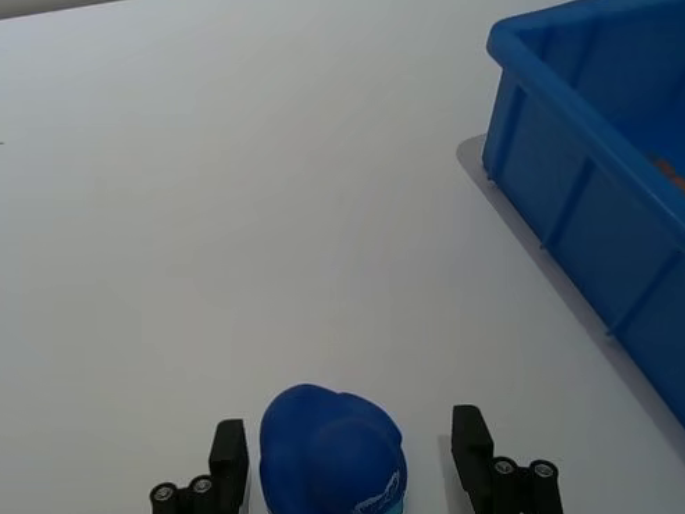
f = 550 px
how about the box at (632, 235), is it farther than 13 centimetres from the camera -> Yes.
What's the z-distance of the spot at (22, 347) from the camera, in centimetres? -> 20.6 centimetres.
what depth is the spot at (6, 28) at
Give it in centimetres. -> 34.5 centimetres.
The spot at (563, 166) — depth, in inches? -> 8.3 inches.
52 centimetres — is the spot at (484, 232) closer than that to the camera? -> Yes.
